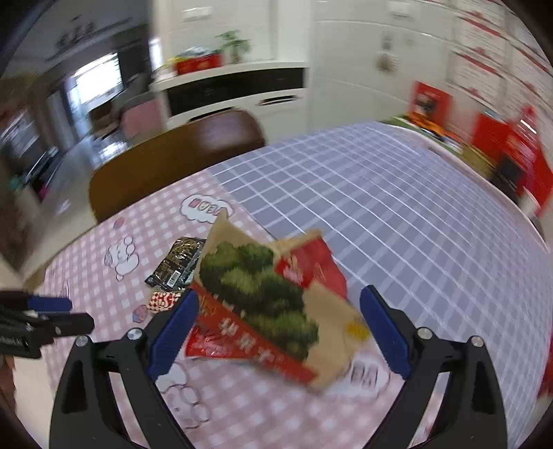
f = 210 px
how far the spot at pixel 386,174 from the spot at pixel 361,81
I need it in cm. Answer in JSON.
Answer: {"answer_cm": 86.2}
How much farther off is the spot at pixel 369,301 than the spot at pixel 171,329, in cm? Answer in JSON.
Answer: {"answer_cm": 2.1}
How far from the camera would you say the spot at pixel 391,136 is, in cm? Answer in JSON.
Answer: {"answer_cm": 53.3}
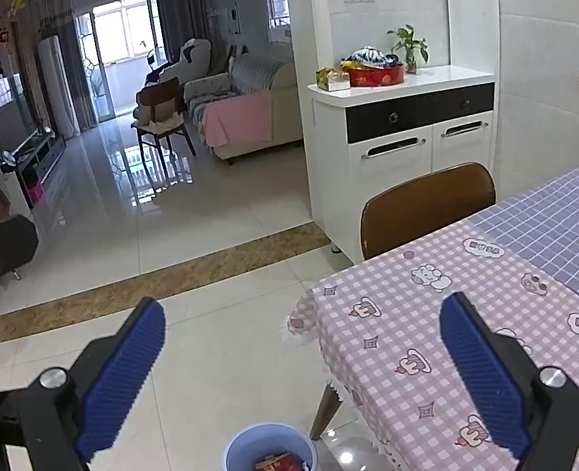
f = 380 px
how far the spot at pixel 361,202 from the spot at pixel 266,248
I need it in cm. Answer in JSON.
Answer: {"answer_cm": 70.3}
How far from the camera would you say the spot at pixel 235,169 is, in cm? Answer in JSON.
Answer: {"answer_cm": 313.3}
